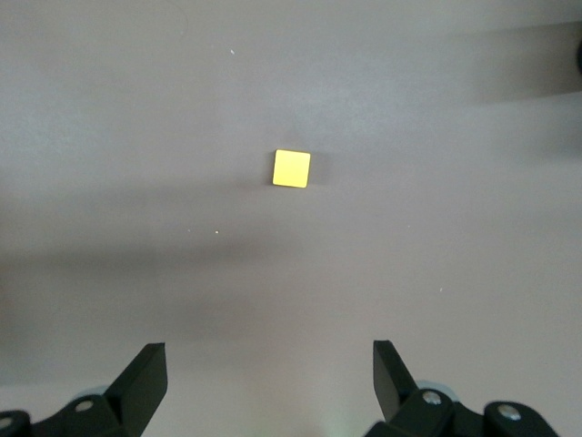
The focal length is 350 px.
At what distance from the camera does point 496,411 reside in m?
0.096

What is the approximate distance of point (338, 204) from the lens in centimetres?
56.6

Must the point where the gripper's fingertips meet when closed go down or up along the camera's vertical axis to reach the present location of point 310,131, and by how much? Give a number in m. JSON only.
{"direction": "up", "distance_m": 0.195}

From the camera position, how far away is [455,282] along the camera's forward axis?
23.50 inches

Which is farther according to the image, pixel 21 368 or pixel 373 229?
pixel 21 368

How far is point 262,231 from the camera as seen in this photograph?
1.887 ft

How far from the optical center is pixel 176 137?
21.30 inches

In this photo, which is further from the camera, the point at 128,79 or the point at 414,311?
the point at 414,311

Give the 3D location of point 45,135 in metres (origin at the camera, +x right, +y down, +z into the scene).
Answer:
(-0.383, -0.131, 0.538)

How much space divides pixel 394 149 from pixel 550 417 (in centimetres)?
59.4

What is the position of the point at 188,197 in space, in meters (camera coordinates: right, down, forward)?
(-0.167, -0.036, 0.562)

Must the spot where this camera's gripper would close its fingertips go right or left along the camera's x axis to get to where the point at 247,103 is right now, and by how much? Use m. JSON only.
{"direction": "left", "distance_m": 0.058}

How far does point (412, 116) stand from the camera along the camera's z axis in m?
0.536

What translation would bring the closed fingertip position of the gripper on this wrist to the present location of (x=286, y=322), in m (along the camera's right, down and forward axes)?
(0.000, 0.119, 0.448)

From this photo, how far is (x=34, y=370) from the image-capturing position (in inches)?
24.76

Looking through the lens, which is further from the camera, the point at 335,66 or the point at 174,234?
the point at 174,234

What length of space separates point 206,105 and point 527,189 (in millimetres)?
525

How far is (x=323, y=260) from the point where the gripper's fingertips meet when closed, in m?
0.427

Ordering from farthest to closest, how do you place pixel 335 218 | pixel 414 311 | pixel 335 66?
pixel 414 311
pixel 335 218
pixel 335 66

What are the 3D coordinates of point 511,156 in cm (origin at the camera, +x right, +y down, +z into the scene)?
(34.4, -10.1, 55.0)

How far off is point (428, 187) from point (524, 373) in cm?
40.1

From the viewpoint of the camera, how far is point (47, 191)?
557 millimetres

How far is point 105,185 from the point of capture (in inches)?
21.88

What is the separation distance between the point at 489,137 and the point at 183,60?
48.0cm

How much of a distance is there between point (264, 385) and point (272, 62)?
0.549m

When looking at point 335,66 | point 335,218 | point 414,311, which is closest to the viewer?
point 335,66

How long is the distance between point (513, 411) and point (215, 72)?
534 millimetres
